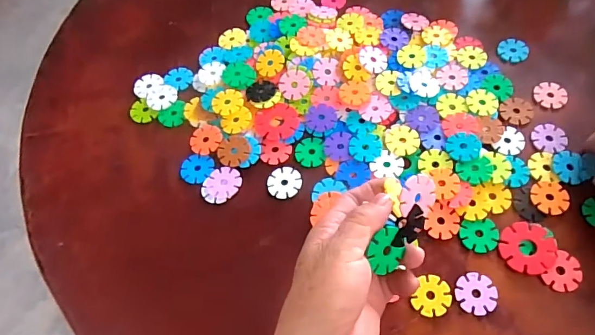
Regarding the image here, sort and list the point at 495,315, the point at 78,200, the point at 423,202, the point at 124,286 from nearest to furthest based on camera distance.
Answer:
the point at 423,202 < the point at 495,315 < the point at 124,286 < the point at 78,200

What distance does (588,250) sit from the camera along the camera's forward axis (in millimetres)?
317

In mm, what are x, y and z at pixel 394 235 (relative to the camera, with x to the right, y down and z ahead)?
(64, 45, 268)

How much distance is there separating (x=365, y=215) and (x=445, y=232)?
12.5 centimetres

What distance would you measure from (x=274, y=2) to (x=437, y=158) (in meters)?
0.281

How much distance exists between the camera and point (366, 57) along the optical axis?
42.6cm

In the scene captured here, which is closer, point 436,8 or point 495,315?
point 495,315

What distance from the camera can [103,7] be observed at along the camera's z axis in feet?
1.709

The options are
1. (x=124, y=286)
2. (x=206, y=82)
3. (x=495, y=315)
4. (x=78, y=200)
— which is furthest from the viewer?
(x=206, y=82)

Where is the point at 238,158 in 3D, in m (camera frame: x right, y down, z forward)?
(-0.055, -0.009, 0.404)

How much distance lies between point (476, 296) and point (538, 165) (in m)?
0.137

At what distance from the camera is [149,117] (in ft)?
1.466

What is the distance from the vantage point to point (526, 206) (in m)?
0.342

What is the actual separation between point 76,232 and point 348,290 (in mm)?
280

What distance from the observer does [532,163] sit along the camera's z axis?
36.1 cm

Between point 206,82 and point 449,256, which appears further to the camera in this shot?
point 206,82

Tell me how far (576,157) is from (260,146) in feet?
0.959

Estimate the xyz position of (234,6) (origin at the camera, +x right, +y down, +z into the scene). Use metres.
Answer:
(-0.076, -0.196, 0.515)

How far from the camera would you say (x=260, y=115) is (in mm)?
421

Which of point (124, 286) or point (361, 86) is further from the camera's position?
point (361, 86)

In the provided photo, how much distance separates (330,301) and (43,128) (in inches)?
14.91

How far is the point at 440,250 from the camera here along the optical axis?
33.9cm

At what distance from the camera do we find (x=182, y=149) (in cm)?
42.2
